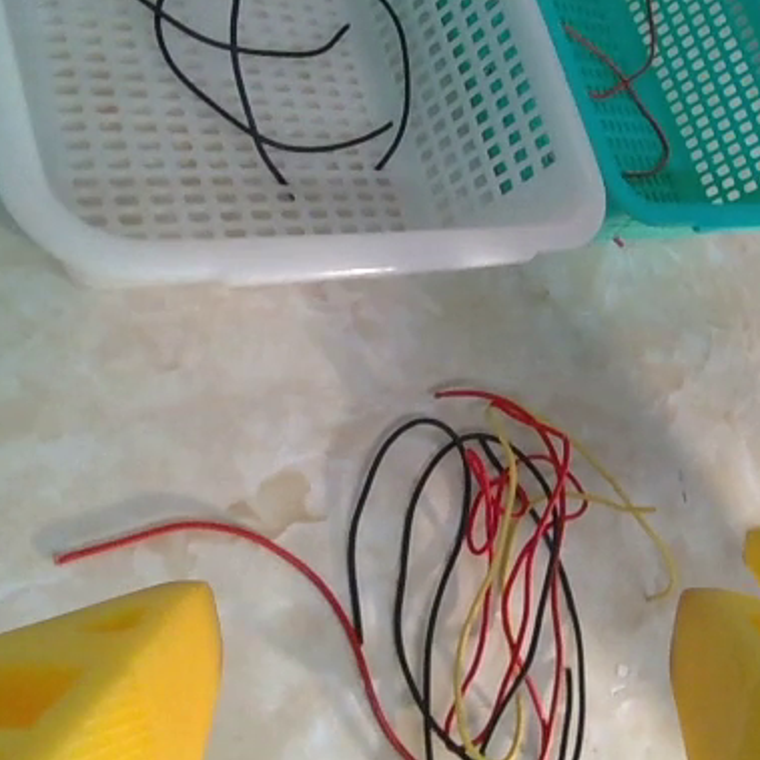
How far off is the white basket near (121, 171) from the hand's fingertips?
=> 32.0 centimetres.
